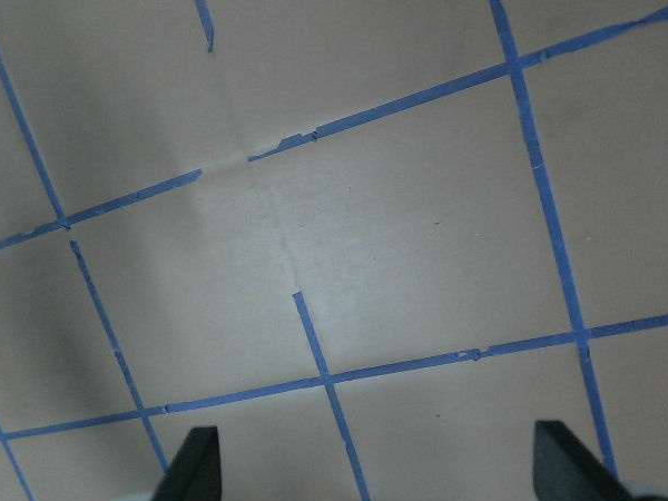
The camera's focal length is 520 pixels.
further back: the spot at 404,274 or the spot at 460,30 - The spot at 404,274.
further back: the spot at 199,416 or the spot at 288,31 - The spot at 199,416.
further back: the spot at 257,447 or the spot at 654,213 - The spot at 257,447.
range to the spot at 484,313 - 473 mm.
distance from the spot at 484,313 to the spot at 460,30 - 245 mm.
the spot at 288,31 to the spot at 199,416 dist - 418 mm.
